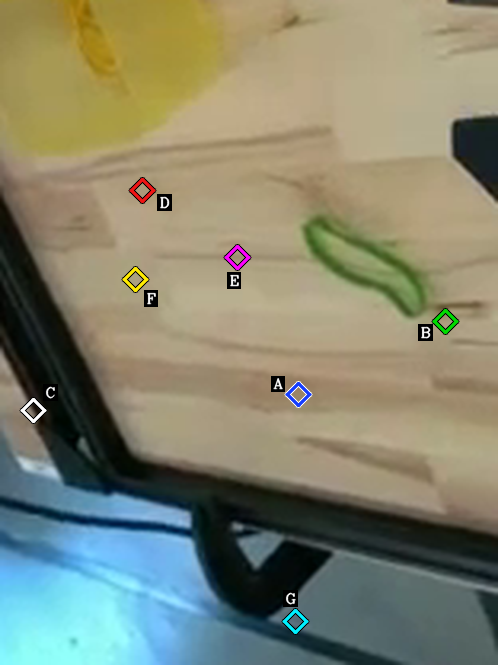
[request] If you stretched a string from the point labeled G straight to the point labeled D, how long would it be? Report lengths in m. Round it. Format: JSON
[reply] {"result_m": 2.22}
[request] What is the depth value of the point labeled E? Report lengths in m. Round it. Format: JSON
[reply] {"result_m": 0.59}
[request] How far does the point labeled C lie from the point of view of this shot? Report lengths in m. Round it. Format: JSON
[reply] {"result_m": 0.85}
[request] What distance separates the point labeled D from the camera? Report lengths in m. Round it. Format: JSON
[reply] {"result_m": 0.62}
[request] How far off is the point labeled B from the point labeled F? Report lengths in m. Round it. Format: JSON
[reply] {"result_m": 0.24}
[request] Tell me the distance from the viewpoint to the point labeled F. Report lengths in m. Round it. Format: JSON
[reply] {"result_m": 0.68}
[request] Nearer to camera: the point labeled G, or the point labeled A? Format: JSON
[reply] {"result": "point labeled A"}
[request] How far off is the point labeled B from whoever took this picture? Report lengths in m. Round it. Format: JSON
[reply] {"result_m": 0.51}
